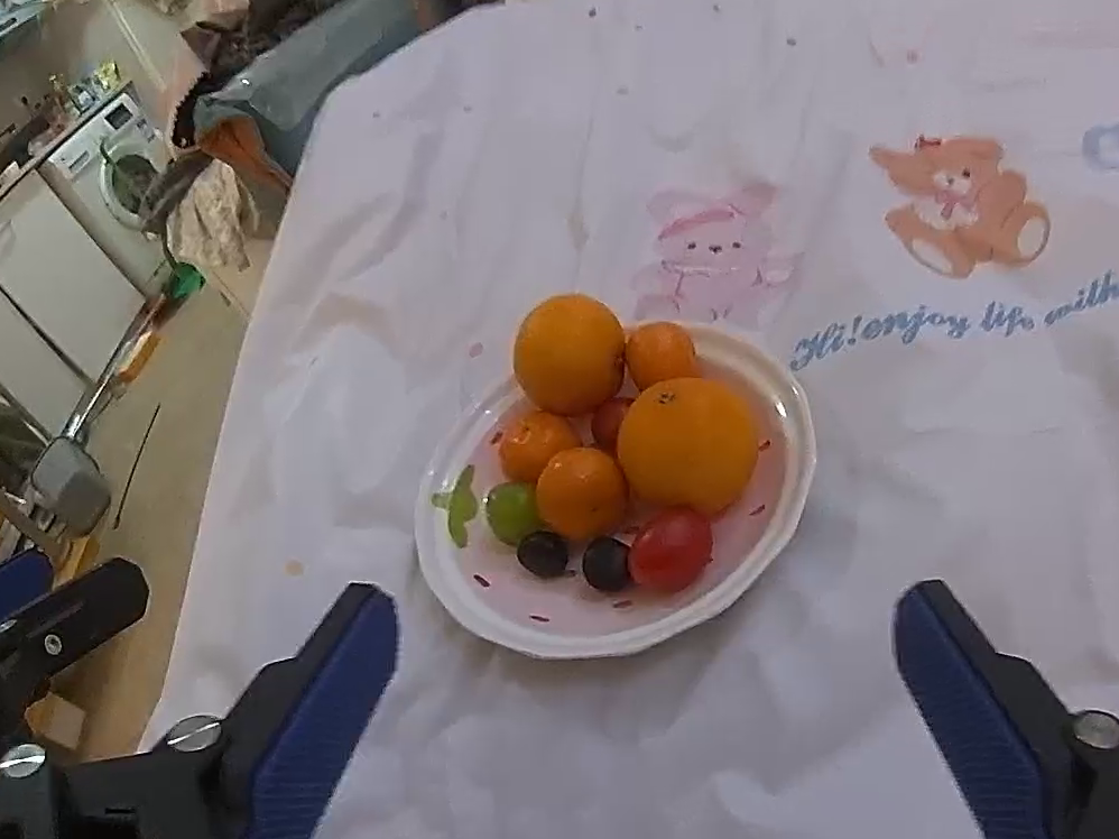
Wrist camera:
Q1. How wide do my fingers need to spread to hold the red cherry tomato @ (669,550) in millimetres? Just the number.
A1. 30

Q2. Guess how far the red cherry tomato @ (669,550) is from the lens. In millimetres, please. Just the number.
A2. 282

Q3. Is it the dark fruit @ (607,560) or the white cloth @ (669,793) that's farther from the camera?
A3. dark fruit

